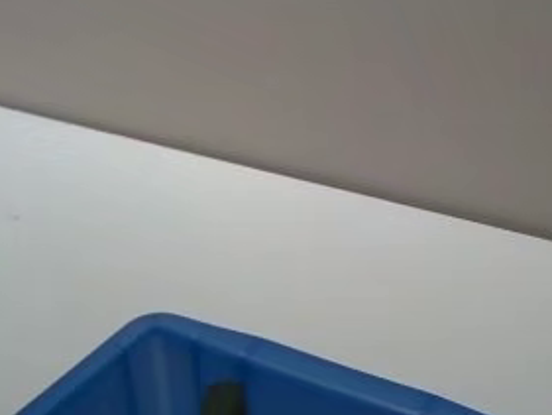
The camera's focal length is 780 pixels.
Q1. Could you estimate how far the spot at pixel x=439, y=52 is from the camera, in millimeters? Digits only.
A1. 496

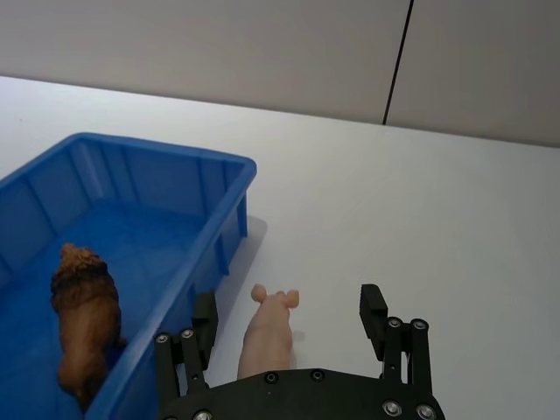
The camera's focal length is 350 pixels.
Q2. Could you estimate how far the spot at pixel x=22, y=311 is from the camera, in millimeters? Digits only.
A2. 250

